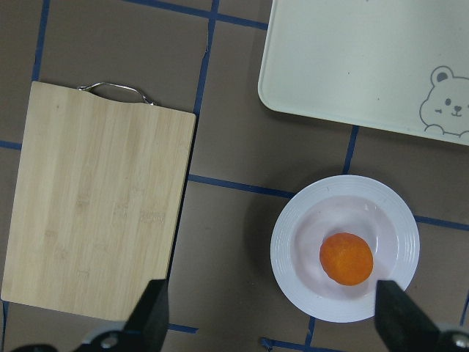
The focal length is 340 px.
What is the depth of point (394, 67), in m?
0.514
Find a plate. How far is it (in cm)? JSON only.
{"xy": [359, 205], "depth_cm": 51.1}
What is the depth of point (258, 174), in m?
0.523
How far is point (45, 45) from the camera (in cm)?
50.1
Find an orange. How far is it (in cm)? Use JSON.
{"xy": [346, 256], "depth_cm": 46.1}
